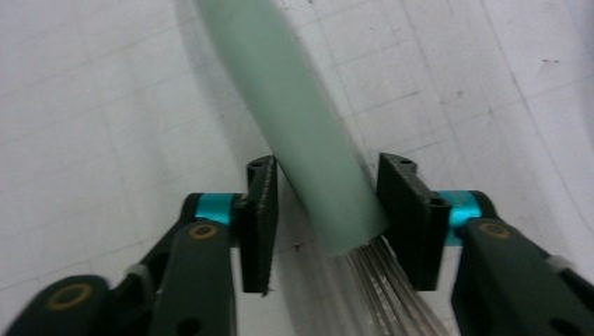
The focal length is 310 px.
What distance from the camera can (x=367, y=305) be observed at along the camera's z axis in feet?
0.319

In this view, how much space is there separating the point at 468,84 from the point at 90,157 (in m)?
0.149

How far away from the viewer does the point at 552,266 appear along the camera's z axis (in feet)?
0.181

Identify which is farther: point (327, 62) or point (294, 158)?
point (327, 62)

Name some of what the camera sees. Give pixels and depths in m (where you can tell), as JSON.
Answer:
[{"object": "green handle", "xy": [308, 140], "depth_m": 0.086}, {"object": "metal wires", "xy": [385, 294]}]

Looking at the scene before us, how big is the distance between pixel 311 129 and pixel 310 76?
3.3cm

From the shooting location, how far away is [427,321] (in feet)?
0.286

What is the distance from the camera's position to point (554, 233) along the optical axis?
101 mm

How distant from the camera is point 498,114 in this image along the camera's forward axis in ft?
0.345

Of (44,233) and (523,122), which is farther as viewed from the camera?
(44,233)

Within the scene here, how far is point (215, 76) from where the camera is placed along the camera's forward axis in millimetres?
120

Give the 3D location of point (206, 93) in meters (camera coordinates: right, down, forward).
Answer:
(-0.035, -0.029, 0.120)

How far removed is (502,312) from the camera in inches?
1.98

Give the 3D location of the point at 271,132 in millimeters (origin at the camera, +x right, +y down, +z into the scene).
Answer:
(-8, -11, 94)

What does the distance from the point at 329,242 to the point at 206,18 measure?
0.094 meters

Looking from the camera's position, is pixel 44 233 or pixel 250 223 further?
pixel 44 233

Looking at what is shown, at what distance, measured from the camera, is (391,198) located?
0.085m

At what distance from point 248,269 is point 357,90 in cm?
7.5
